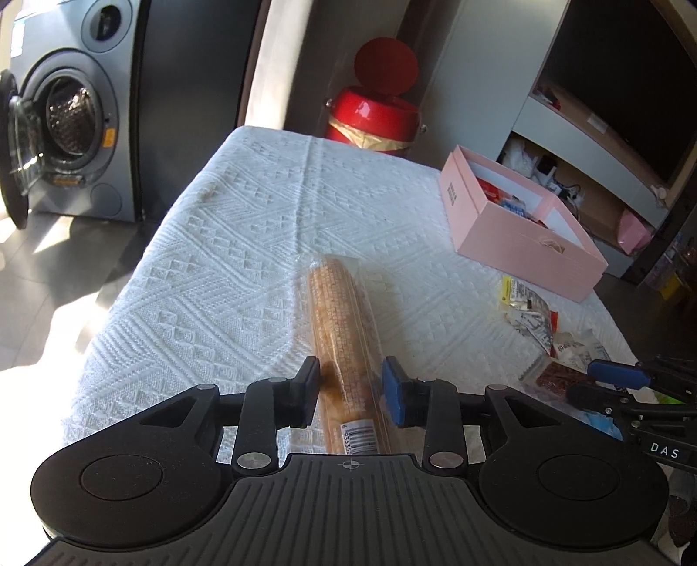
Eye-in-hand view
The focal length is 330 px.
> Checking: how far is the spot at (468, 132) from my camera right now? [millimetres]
1241 millimetres.
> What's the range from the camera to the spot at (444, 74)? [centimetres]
106.3 centimetres.
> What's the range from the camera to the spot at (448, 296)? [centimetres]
27.4 centimetres.
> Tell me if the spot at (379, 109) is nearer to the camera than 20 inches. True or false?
False.
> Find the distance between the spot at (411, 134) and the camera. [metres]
0.791 metres.
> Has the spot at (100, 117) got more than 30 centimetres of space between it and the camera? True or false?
True.
